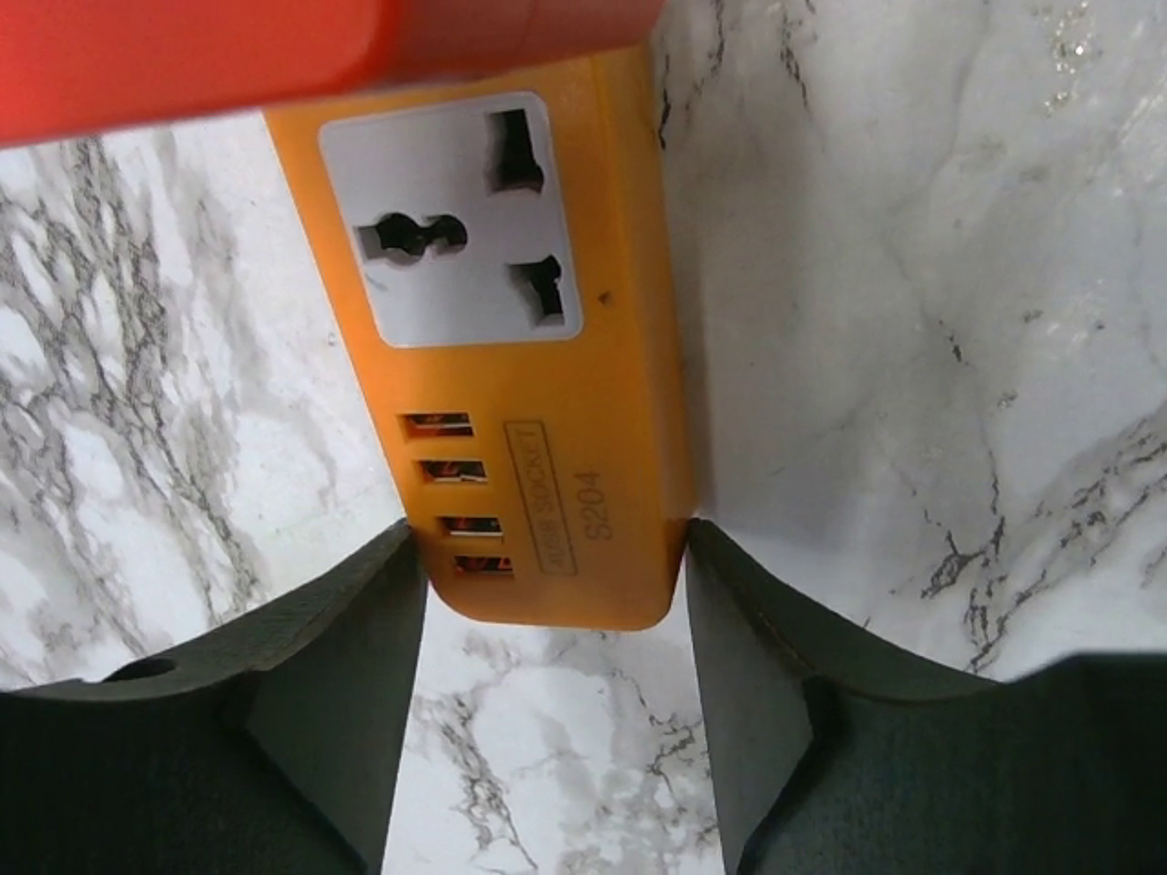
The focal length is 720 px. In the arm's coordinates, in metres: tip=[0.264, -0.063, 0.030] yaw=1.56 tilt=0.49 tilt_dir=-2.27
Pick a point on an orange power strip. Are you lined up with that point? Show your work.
Orange power strip: at (484, 217)
Going straight down, the gripper lands at: (557, 536)
Error right in the picture ≈ -0.002 m
Error up in the picture ≈ 0.069 m
Picture right, in the arm's axes = (cos(yaw), sin(yaw)) = (cos(1.56), sin(1.56)) = (0.011, 1.000)
Picture up, in the arm's axes = (-sin(yaw), cos(yaw)) = (-1.000, 0.011)
Move = error right * picture right + error up * picture up = -0.002 * (0.011, 1.000) + 0.069 * (-1.000, 0.011) = (-0.069, -0.001) m
Target = tip + move = (0.264, -0.063) + (-0.069, -0.001) = (0.195, -0.064) m
Length of the move = sqrt((-0.069)^2 + (-0.001)^2) = 0.069 m
Lined up (within 0.02 m)? 0.069 >= 0.02, so no
